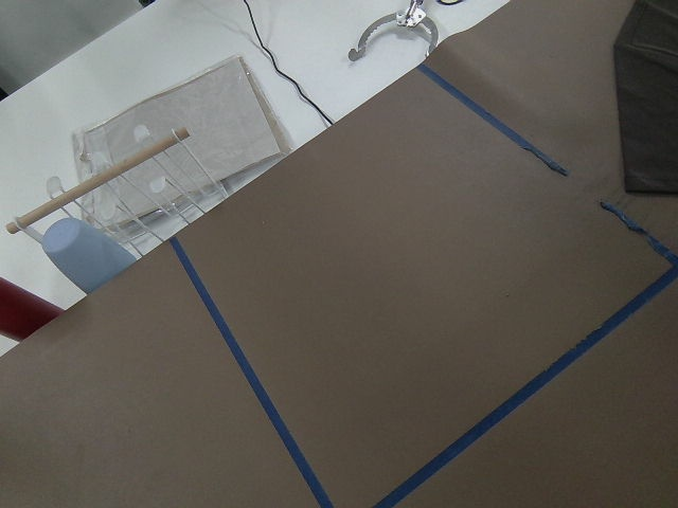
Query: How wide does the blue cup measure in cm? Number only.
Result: 6.7
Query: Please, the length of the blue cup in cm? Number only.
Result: 9.4
